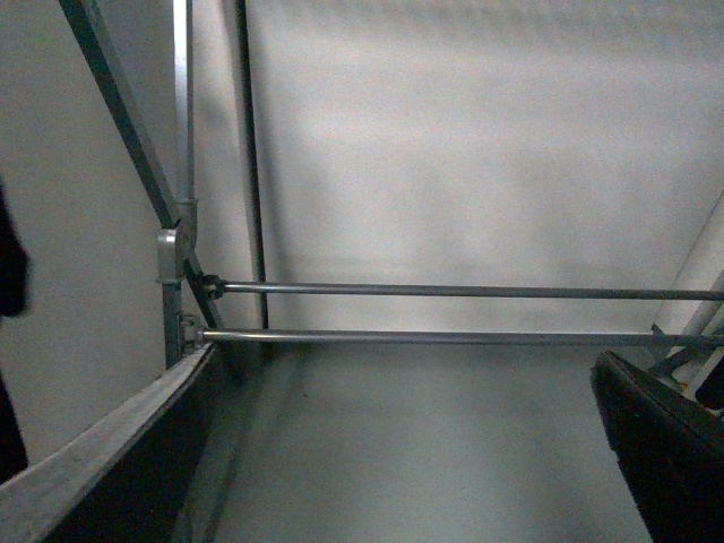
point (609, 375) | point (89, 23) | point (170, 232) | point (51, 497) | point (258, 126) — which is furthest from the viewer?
point (258, 126)

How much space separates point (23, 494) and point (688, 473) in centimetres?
9.9

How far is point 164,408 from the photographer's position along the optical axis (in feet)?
0.258

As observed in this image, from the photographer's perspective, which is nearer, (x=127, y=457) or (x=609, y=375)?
(x=127, y=457)

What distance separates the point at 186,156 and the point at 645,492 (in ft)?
3.086

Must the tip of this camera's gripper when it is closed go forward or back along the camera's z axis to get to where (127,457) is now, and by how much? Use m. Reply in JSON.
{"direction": "back", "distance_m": 0.036}

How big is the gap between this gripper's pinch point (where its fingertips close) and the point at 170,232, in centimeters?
82.9

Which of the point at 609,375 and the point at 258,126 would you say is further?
the point at 258,126

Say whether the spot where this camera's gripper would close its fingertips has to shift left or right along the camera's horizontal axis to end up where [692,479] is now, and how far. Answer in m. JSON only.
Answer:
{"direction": "right", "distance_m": 0.043}

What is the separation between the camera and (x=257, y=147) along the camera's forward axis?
1.306 m

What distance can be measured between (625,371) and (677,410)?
13 mm

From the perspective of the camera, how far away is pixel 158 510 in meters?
0.079

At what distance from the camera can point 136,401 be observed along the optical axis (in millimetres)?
75

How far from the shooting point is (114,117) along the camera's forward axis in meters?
0.618

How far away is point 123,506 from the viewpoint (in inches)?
2.74

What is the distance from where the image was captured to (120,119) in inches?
24.53

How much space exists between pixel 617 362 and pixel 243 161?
123.2 cm

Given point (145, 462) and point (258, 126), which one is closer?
point (145, 462)

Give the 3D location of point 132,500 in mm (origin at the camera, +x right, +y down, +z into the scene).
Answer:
(-37, 36, 72)

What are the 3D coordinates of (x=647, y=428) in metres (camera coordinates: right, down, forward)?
(0.052, 0.027, 0.082)

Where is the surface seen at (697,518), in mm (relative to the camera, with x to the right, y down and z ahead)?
(55, 39, 73)

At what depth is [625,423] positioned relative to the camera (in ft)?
0.289

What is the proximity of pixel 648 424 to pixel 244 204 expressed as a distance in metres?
1.277

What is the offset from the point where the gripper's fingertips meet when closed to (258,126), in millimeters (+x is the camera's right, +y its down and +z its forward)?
(-302, -448, 1172)

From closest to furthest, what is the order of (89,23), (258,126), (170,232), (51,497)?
(51,497) < (89,23) < (170,232) < (258,126)

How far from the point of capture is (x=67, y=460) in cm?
6.4
